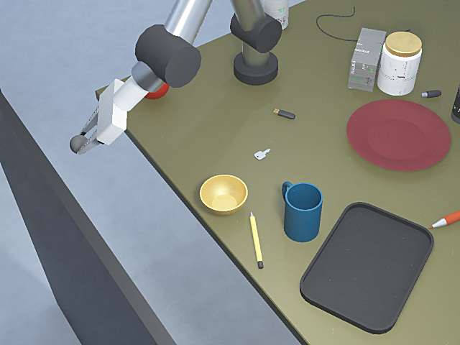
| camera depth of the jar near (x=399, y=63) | 1.52 meters |
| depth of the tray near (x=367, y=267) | 1.27 meters |
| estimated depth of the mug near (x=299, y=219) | 1.27 meters |
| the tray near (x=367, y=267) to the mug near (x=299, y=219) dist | 0.16 meters |
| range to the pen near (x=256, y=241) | 1.31 meters |
